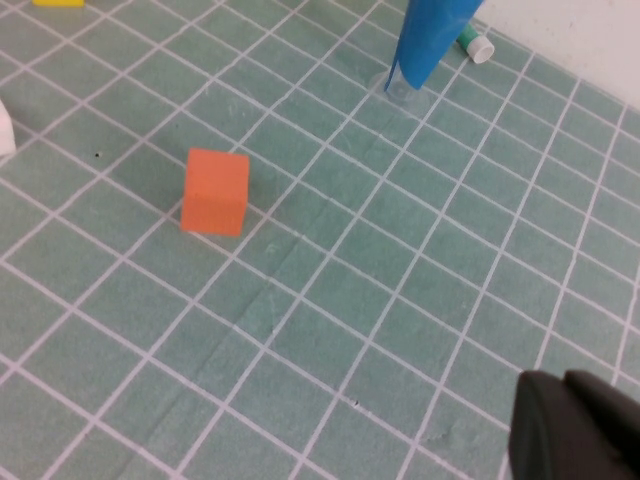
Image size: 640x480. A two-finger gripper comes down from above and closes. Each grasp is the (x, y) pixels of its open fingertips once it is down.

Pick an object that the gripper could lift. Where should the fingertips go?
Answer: [[165, 196], [257, 208]]

